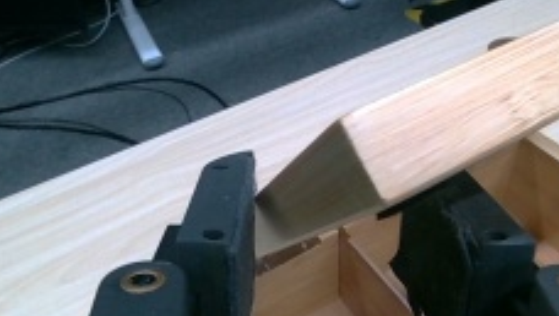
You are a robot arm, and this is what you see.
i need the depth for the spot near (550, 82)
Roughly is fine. ~8 cm.
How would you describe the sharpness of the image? Somewhat soft and low-resolution
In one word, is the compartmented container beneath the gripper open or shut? Open
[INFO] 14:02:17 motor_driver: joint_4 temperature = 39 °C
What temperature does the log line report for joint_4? The log line reports a temperature of 39 °C for joint_4.
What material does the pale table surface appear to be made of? Wood or wood laminate
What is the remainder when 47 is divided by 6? The remainder is 5
